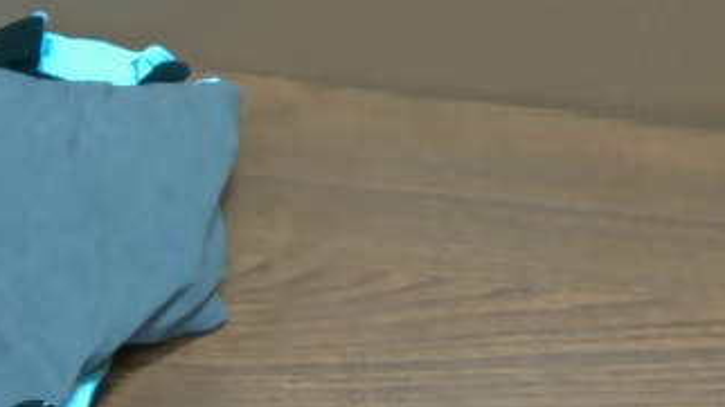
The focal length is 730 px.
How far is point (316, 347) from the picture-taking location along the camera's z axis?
0.353 meters

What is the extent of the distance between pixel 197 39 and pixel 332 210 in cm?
23.8

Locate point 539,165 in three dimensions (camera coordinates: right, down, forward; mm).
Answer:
(132, -28, 535)

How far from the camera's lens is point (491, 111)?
612 mm

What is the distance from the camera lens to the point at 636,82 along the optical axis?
0.617 meters

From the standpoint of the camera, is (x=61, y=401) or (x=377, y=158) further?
(x=377, y=158)

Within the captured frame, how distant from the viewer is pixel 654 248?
1.485 feet

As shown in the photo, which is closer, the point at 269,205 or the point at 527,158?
the point at 269,205

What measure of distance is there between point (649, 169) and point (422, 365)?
294 mm

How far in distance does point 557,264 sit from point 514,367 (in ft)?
0.322

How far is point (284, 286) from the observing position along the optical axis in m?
0.389

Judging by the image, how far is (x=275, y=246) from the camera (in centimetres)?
41.9

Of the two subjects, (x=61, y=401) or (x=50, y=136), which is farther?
(x=50, y=136)

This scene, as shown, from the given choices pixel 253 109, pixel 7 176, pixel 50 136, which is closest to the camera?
pixel 7 176

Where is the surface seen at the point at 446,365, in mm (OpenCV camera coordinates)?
(41, 77, 349)

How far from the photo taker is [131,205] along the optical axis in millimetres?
372

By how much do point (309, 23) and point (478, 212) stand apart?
0.232m

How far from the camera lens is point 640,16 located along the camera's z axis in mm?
587

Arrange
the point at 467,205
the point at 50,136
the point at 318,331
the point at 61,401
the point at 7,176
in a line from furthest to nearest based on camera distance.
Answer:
the point at 467,205 → the point at 50,136 → the point at 7,176 → the point at 318,331 → the point at 61,401

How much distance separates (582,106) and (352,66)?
0.205 m

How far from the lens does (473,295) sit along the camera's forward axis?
397 mm

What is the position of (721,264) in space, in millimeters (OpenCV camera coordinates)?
(227, 39, 444)

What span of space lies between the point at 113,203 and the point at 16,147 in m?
0.088
